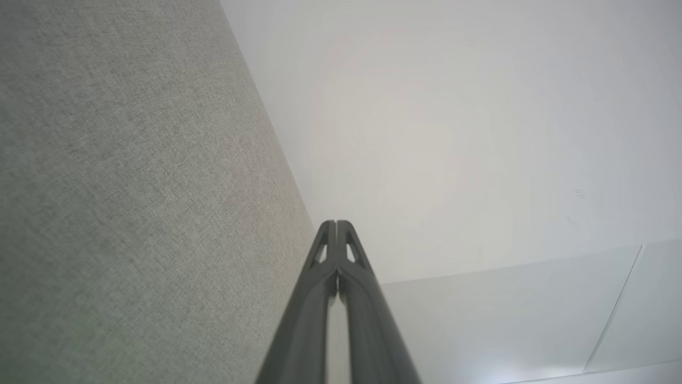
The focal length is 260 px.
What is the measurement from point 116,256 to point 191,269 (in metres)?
0.049

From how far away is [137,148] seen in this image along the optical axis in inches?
6.42

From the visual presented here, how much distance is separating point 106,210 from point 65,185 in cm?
2.2

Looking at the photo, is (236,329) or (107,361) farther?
(236,329)

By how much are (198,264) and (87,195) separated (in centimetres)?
8.1

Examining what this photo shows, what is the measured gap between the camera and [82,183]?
131 mm

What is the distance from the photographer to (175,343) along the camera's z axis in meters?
0.158

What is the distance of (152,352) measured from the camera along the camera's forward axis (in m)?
0.145

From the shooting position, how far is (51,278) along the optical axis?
111 mm

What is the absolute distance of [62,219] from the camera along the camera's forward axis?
120 millimetres

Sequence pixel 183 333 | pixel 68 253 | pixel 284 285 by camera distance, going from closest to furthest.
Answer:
pixel 68 253 → pixel 183 333 → pixel 284 285

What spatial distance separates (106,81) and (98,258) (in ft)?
0.345

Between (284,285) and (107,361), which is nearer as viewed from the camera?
(107,361)

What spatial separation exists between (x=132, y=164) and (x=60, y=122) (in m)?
0.040

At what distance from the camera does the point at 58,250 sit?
11.6 centimetres

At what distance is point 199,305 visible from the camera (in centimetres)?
18.0

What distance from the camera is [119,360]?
12.9 cm

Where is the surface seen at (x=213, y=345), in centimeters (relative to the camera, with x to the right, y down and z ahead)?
(-9.0, 11.5, 18.4)

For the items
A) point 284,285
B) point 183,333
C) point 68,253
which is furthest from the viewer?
point 284,285

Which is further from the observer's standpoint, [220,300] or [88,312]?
[220,300]

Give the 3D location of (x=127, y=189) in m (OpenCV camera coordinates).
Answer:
(-0.126, 0.003, 0.152)

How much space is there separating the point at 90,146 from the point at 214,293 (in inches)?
4.90

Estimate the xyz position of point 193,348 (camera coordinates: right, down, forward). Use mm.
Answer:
(-96, 108, 169)
